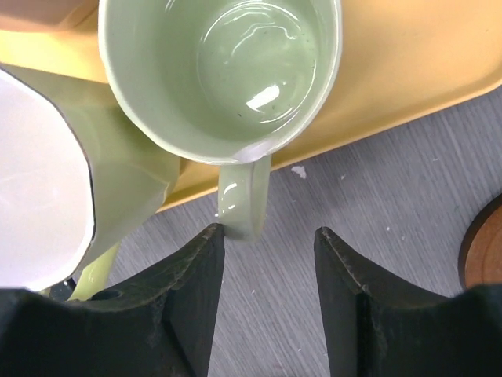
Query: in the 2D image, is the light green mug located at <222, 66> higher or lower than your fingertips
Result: higher
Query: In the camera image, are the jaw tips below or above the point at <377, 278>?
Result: above
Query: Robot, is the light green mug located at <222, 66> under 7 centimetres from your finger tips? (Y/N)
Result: N
